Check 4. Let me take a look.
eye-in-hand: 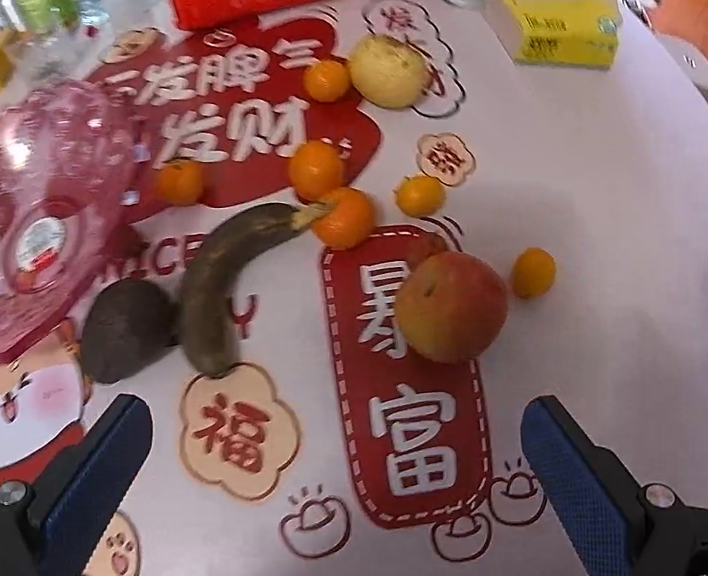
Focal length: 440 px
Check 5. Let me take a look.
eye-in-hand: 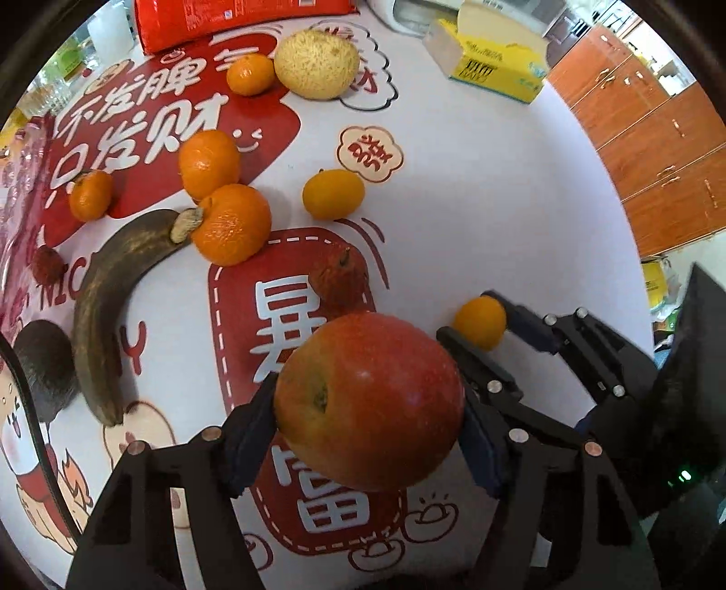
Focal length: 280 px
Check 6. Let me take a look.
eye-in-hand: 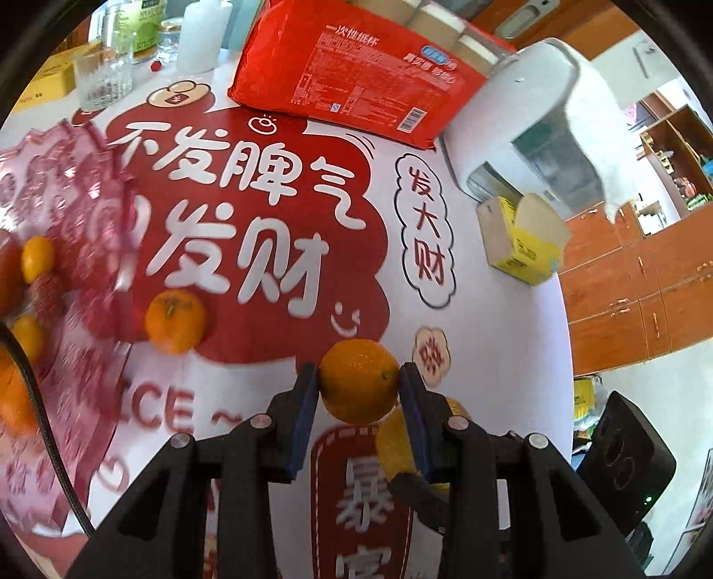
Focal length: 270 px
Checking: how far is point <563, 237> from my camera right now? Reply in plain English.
It's about 13.2 inches away.
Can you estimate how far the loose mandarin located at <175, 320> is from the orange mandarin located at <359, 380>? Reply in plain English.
approx 4.3 inches
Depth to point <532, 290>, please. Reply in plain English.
Maybe 15.5 inches.
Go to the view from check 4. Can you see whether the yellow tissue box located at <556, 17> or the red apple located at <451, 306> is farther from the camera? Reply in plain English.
That would be the yellow tissue box.
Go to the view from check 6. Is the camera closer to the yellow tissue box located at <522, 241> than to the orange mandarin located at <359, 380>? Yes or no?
No.
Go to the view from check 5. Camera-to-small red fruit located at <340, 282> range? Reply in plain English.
5.4 inches.
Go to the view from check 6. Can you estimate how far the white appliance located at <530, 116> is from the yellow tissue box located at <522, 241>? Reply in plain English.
About 6.6 inches apart.
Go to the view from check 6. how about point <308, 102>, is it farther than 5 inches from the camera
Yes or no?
Yes.
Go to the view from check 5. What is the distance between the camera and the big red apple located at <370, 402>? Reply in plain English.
The depth is 2.8 inches.
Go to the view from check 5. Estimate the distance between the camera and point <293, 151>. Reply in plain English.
Point <293, 151> sits about 6.7 inches away.
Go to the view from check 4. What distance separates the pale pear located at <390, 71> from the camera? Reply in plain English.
It's 13.1 inches away.
